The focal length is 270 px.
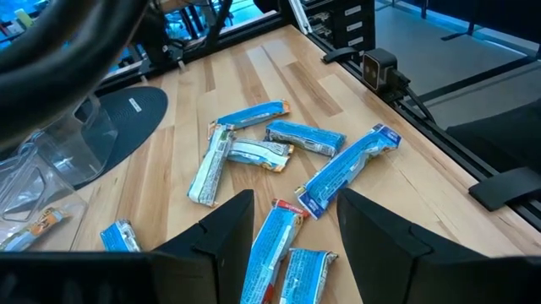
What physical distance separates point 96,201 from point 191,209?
0.560 ft

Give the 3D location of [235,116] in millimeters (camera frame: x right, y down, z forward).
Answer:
(-58, -59, 428)

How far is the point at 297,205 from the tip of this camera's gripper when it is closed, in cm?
18.9

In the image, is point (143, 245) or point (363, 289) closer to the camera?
point (363, 289)

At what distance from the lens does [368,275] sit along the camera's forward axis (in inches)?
3.15

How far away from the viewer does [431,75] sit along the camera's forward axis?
5.927 feet

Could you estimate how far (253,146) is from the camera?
1.183ft

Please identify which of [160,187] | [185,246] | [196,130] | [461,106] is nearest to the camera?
[185,246]

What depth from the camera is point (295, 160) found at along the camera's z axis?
346mm

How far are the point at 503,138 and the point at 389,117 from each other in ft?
0.929

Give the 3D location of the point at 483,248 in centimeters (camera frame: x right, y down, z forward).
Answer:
(16.7, 7.4, 21.4)

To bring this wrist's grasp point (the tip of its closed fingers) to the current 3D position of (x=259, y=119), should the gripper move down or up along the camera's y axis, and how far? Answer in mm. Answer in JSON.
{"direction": "up", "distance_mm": 73}

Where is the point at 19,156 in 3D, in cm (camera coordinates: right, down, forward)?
(-29.9, 0.2, 32.1)

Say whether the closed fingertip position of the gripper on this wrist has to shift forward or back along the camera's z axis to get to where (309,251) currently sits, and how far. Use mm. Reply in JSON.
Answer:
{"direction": "forward", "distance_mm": 124}

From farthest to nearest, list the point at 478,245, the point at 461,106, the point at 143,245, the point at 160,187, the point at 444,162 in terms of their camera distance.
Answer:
the point at 461,106 > the point at 160,187 > the point at 143,245 > the point at 444,162 > the point at 478,245

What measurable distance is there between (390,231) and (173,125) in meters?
0.486

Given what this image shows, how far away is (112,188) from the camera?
409 mm

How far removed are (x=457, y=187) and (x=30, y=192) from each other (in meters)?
0.453

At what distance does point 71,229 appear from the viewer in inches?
14.35

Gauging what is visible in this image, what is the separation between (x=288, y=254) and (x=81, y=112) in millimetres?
398

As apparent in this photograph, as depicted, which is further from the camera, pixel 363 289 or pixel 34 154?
pixel 34 154

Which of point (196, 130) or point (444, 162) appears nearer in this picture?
point (444, 162)

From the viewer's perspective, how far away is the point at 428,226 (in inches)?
9.39

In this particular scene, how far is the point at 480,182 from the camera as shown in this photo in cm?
24.6

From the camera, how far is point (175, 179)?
385mm

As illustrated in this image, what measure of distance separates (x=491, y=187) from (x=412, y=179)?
0.211 ft

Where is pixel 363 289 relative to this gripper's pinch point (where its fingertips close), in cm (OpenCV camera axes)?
(1.8, 2.2, -2.6)
